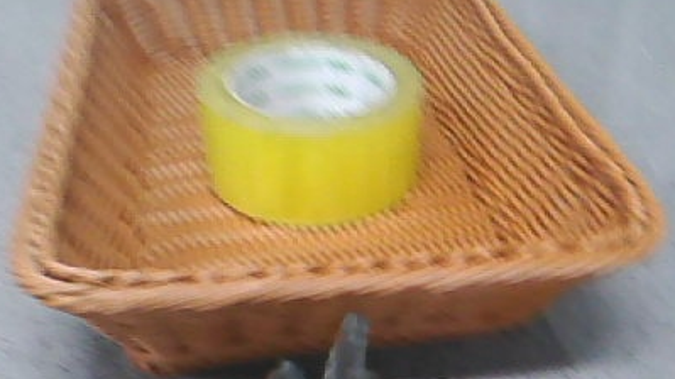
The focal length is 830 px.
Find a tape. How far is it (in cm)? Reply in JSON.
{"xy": [347, 156], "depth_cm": 37.3}
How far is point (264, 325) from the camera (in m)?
0.30
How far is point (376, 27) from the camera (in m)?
0.57
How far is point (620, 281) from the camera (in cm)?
38.5
